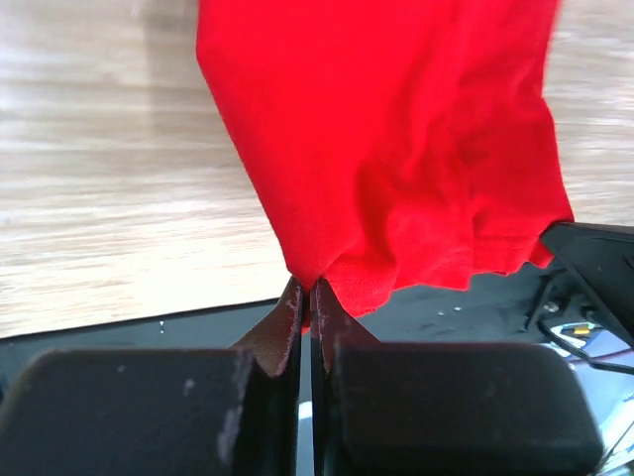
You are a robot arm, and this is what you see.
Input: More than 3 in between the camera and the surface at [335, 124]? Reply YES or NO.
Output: YES
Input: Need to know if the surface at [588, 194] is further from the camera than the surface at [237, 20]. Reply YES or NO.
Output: YES
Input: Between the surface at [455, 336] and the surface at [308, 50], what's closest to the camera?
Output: surface at [308, 50]
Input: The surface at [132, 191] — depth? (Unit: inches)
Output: 7.5
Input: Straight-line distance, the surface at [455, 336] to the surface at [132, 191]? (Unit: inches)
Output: 11.4
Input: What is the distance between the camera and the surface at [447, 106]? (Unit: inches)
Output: 8.3
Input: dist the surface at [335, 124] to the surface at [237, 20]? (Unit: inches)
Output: 2.4
